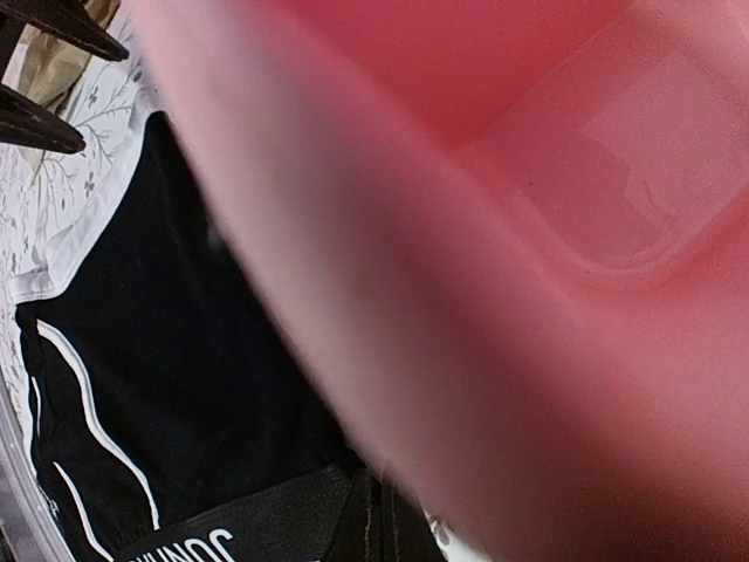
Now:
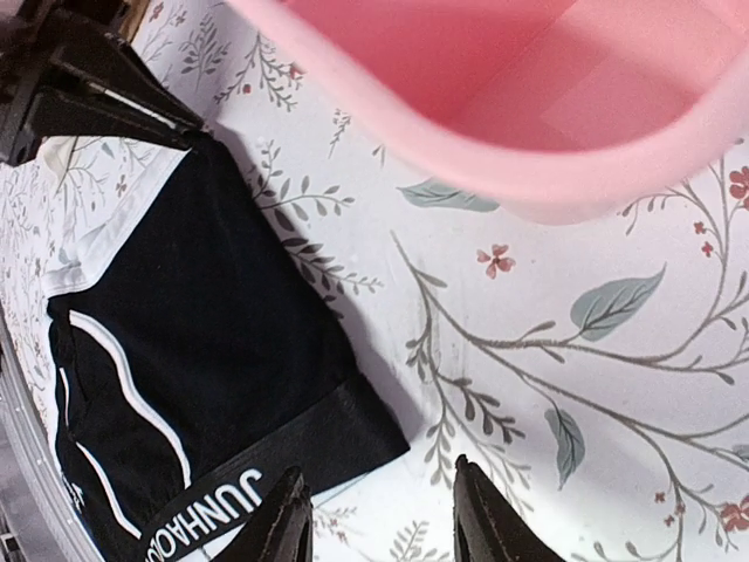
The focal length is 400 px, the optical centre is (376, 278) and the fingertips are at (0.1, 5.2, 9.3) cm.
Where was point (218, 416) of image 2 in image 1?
[184, 466]
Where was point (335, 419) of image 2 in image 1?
[323, 499]
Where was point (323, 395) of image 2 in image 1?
[305, 471]
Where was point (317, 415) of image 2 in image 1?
[297, 489]
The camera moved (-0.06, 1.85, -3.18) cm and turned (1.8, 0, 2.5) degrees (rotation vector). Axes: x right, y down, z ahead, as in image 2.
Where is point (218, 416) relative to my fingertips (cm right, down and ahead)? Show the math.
Match in image 1: (184, 466)
Lens distortion: too large to triangulate
Estimated depth ≈ 15.9 cm
Right of the camera ≈ -6.9 cm
Down from the camera ≈ 6.0 cm
Offset = (right, down, depth) − fingertips = (-6.9, 6.0, 15.9) − (0.1, 5.2, 9.3) = (-7.0, 0.8, 6.6) cm
If I closed now, would that point be between the fingertips? no
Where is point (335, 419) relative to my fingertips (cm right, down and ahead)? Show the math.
Match in image 1: (323, 499)
Lens distortion: too large to triangulate
Estimated depth ≈ 13.0 cm
Right of the camera ≈ -1.4 cm
Down from the camera ≈ 4.8 cm
Offset = (right, down, depth) − fingertips = (-1.4, 4.8, 13.0) − (0.1, 5.2, 9.3) = (-1.5, -0.4, 3.7) cm
If I closed now, would that point be between the fingertips? no
